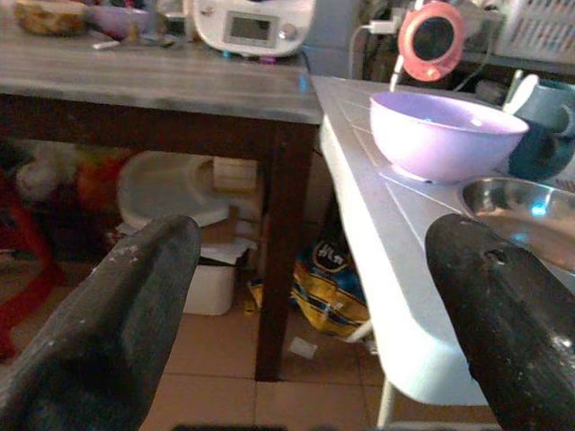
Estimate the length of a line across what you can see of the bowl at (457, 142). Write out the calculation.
Physical span ≈ 11.9 cm
Endpoints: (371, 127), (510, 152)
Span in pixels = √((510 - 371)² + (152 - 127)²) = 141 px
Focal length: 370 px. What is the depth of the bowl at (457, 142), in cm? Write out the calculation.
Depth = focal length × physical span / span in pixels = 370 × 11.9 / 141 = 31.2 cm
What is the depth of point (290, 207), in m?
0.620
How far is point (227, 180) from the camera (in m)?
1.072
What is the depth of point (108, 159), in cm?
107.2
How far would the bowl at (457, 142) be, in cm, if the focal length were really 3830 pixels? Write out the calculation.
Depth = focal length × physical span / span in pixels = 3830 × 11.9 / 141 = 323.2 cm
